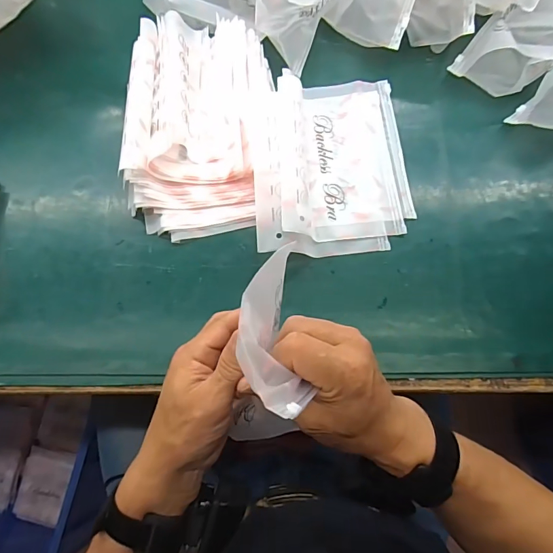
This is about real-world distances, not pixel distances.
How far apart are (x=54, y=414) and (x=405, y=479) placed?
3.378 ft

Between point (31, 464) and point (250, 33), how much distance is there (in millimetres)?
1113

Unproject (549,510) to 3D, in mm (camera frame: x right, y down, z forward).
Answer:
(206, 177, 306)

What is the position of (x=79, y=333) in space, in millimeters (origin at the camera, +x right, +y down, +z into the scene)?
(-201, 58, 403)

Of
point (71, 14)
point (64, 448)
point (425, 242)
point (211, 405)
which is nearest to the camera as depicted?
point (211, 405)

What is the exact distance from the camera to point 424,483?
29.5cm

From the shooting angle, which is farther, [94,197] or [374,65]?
[374,65]

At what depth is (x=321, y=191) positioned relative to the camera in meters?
0.452

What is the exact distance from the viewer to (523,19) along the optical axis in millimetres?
464

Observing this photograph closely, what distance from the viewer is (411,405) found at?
316 millimetres

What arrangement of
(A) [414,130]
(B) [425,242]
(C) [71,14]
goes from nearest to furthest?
1. (B) [425,242]
2. (A) [414,130]
3. (C) [71,14]

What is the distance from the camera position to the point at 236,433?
0.359 metres

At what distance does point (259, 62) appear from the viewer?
46.8 centimetres

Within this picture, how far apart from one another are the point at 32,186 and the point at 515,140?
56.8 centimetres

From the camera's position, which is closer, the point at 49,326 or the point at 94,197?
the point at 49,326

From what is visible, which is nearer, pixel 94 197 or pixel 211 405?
pixel 211 405

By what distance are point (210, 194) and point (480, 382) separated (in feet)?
1.109

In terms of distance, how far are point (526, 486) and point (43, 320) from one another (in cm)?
46.4

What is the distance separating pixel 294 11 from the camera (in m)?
0.450

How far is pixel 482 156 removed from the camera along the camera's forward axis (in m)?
0.470

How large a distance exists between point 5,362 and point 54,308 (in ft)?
0.222

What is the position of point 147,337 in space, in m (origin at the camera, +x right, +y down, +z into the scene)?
(-0.131, 0.062, 0.403)

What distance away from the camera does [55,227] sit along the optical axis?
0.438 m
